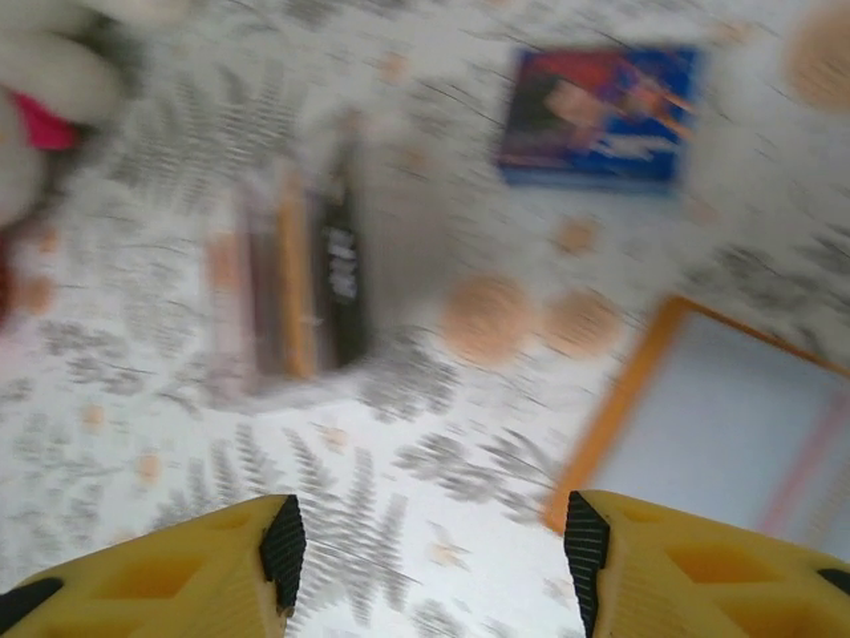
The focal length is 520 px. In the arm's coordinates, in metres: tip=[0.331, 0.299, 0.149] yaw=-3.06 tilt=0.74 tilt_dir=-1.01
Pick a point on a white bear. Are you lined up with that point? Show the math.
White bear: at (57, 85)
Spot straight below the gripper: (557, 464)
Offset right in the picture ≈ -0.288 m
Offset up in the picture ≈ 0.231 m
Picture right, in the arm's axes = (cos(yaw), sin(yaw)) = (cos(-3.06), sin(-3.06)) = (-0.997, -0.082)
Picture up, in the arm's axes = (-sin(yaw), cos(yaw)) = (0.082, -0.997)
Move = offset right × picture right + offset up × picture up = -0.288 × (-0.997, -0.082) + 0.231 × (0.082, -0.997) = (0.306, -0.207) m
New position = tip + move = (0.331, 0.299) + (0.306, -0.207) = (0.637, 0.092) m
Length of the move = √(0.306² + (-0.207)²) = 0.369 m
Lined up (within 0.02 m)? 0.369 ≥ 0.02, so no
